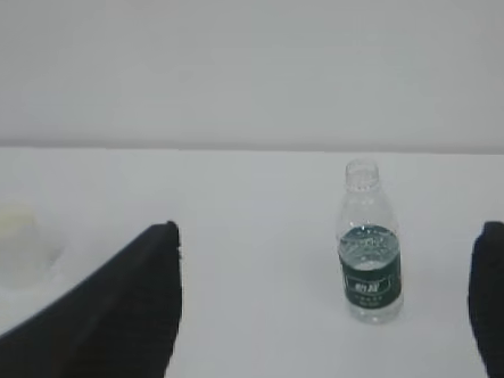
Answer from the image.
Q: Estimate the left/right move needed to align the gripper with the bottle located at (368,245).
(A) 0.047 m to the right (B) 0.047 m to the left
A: A
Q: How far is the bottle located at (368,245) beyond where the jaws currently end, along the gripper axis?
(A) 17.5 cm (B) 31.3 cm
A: B
